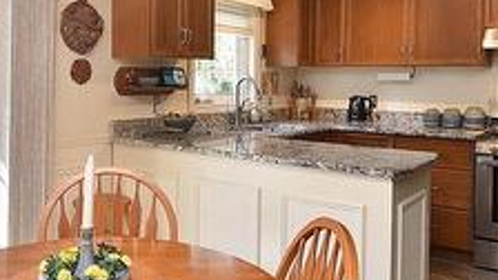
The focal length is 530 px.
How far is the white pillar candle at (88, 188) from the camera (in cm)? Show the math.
Opposite edges: (88, 154), (87, 229)
Physical size ≈ 19.5 cm
Size in pixels = √((88 - 87)² + (229 - 154)²) = 75 px
Distance from the camera = focal length · physical size / size in pixels = 530 · 19.5 / 75 = 137.8 cm
